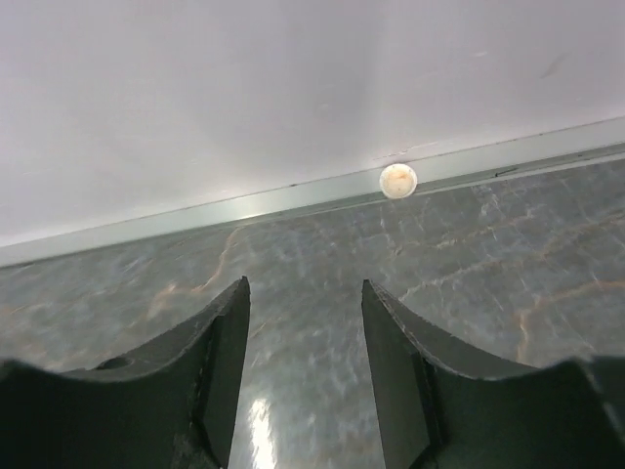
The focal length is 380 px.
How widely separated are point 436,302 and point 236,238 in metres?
0.171

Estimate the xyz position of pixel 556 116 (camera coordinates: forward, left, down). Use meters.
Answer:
(0.277, -0.180, -0.087)

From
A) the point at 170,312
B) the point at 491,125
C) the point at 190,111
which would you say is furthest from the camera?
the point at 170,312

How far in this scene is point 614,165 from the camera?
28.3cm

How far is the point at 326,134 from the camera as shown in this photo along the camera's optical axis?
260 millimetres

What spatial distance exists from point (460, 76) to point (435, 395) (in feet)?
0.678

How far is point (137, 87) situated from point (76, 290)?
9.33 inches

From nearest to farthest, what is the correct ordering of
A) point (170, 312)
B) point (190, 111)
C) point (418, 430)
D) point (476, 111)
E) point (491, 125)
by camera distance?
point (418, 430)
point (190, 111)
point (476, 111)
point (491, 125)
point (170, 312)

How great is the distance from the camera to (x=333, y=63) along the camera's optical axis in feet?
0.650

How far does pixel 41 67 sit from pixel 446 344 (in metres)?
0.210

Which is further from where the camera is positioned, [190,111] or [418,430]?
[190,111]

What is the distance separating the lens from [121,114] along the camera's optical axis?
0.709 ft

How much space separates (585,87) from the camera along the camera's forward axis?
0.247 m

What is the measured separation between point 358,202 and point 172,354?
0.826 feet

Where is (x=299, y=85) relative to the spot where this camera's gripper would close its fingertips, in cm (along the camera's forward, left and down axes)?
(6.1, 0.4, -10.3)

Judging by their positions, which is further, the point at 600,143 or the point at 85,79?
the point at 600,143

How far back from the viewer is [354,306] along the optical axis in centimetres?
30.0

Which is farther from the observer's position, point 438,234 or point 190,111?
point 438,234

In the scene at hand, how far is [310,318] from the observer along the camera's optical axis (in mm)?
305

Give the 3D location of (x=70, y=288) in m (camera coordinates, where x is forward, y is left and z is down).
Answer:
(0.354, 0.224, 0.050)

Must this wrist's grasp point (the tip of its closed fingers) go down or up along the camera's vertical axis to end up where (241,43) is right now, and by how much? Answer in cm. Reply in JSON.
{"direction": "up", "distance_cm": 11.1}

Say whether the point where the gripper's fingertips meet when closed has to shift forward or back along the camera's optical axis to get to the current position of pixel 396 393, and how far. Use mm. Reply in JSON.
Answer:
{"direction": "back", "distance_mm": 60}

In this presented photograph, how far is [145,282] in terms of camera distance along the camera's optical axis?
339mm

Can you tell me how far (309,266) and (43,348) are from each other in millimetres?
259

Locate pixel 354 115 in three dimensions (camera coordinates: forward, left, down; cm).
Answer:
(24.2, -2.7, -7.6)

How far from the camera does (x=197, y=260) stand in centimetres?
33.4

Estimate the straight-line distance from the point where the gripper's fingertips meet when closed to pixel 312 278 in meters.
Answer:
0.162
